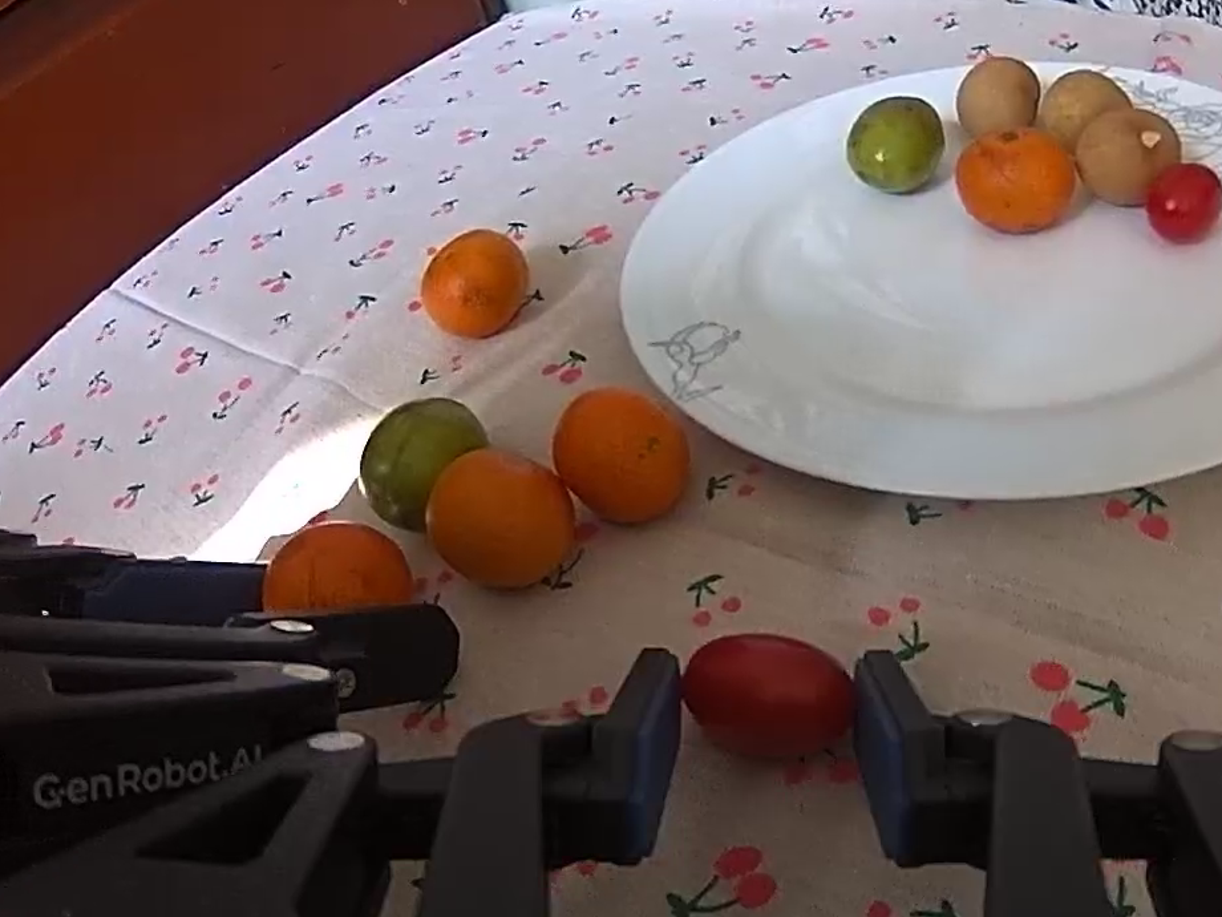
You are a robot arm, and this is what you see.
The cherry tomato near x=1184, y=205 vs the green fruit near x=895, y=145, which is nearer the lens?
Answer: the cherry tomato
Grasp planning: width of the green fruit near x=895, y=145?
Answer: approximately 2.8 cm
Depth comparison between the white plate near x=844, y=331 and the red tomato near x=771, y=697: which is farther?
Answer: the white plate
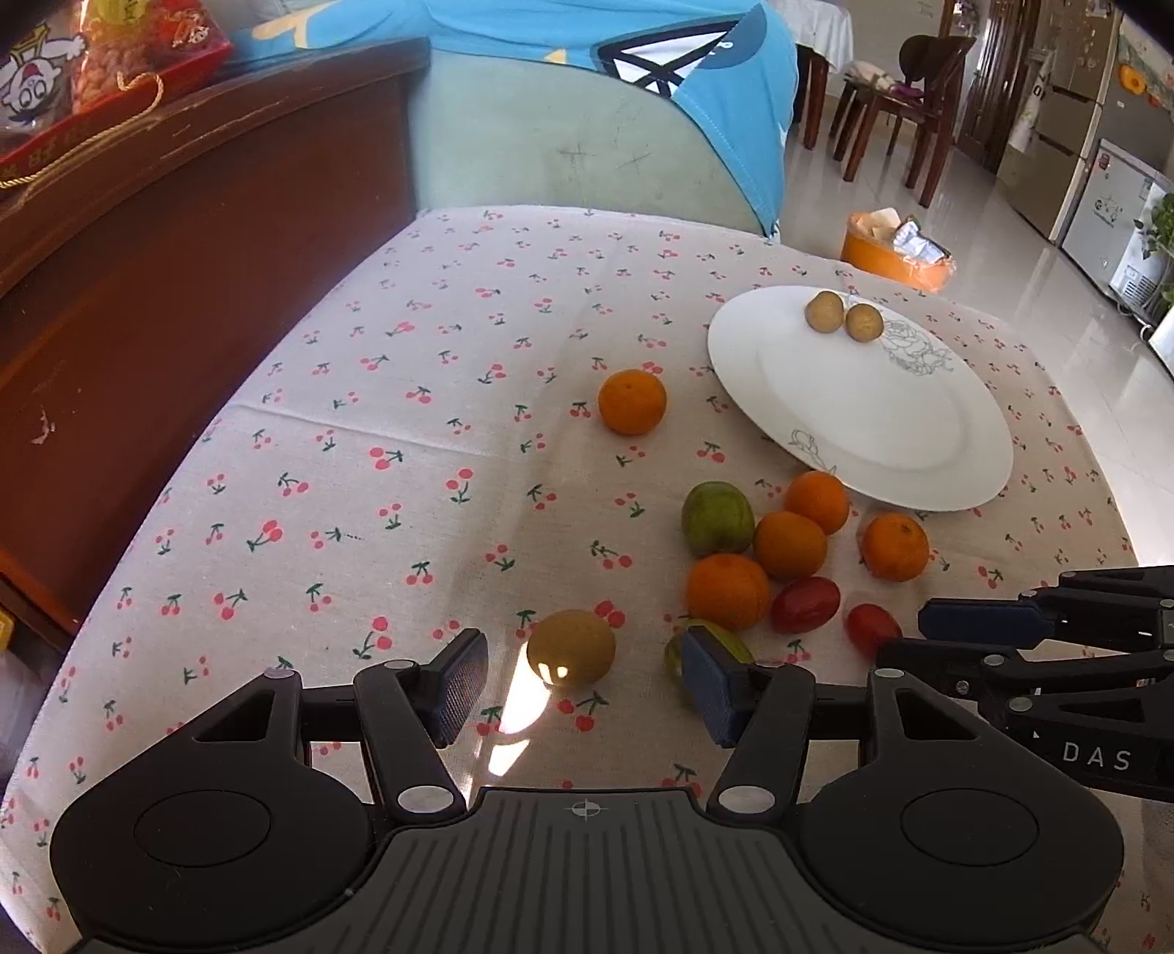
The orange near x=727, y=588 vs the brown kiwi near x=825, y=310, which is nearer the lens?
Answer: the orange
Grasp planning: width of the tan round fruit near x=572, y=643?
Answer: approximately 3.0 cm
Depth comparison between the tan round fruit near x=572, y=643 and the plate near x=894, y=412: which is farther?
Answer: the plate
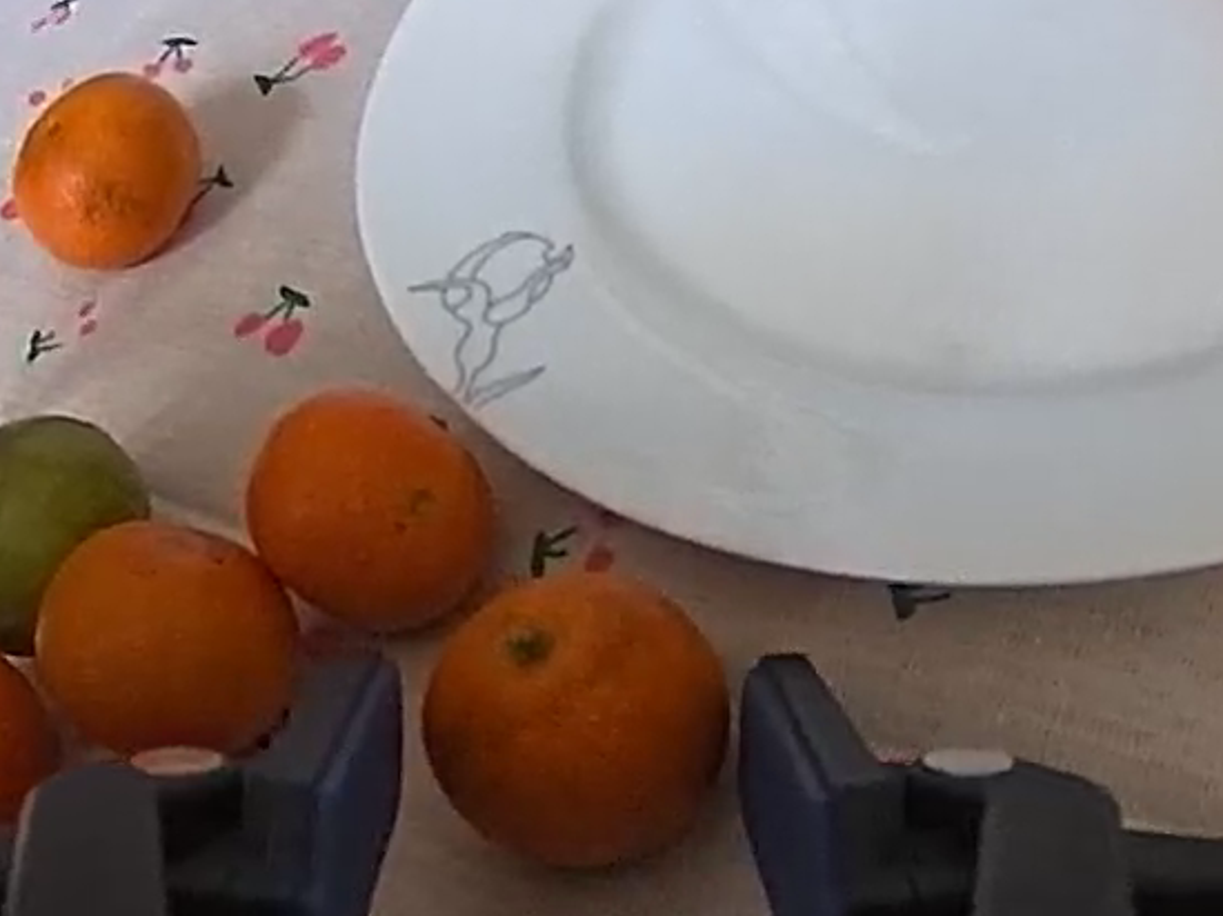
The large orange near x=579, y=717 vs the white plate near x=837, y=176, which is nearer the lens?
Answer: the large orange
Grasp planning: width of the large orange near x=579, y=717?
Answer: approximately 2.9 cm
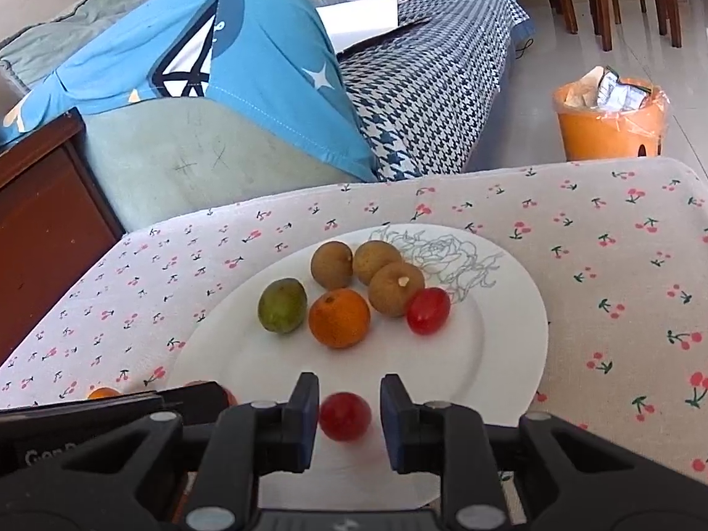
The white plate near x=486, y=358 vs the green fruit near x=284, y=300, which is nearer the lens?
Answer: the white plate
Grasp planning: width of the red tomato near x=428, y=311?
Answer: approximately 2.5 cm
